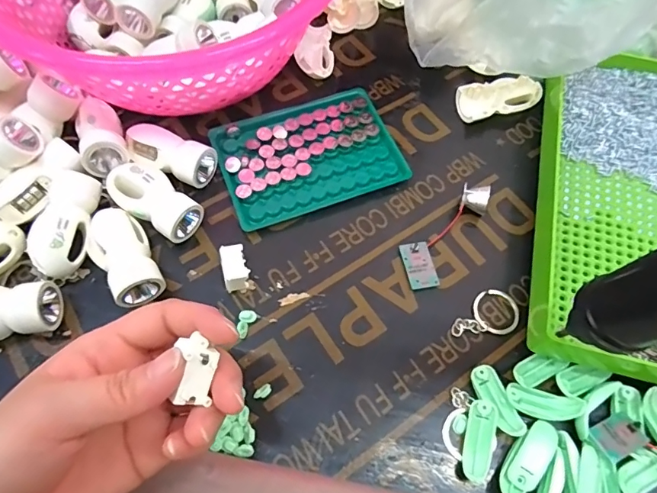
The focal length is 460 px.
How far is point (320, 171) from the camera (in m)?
0.338
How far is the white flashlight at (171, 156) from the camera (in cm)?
32.7
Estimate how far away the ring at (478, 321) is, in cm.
29.5
